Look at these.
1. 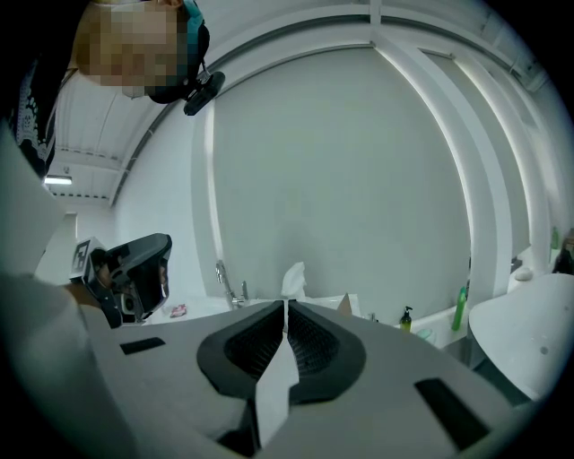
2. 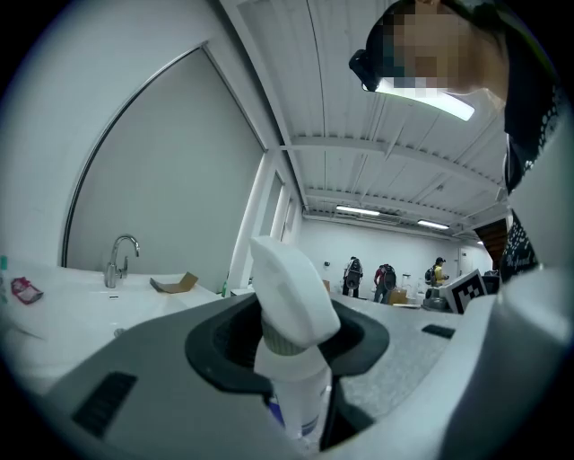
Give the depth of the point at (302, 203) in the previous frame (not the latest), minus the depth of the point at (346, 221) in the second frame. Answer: -325.9 cm
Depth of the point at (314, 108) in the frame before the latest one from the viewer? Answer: 63.4 cm
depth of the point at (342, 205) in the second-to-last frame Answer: 62.6 cm
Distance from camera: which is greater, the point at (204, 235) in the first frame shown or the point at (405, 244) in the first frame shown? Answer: the point at (204, 235) in the first frame shown
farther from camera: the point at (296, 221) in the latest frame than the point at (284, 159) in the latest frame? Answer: yep
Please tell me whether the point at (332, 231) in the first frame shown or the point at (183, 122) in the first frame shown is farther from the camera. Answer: the point at (183, 122) in the first frame shown
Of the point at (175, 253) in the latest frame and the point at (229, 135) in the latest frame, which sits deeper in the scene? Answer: the point at (229, 135) in the latest frame
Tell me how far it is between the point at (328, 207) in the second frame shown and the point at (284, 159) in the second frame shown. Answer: 222.4 cm
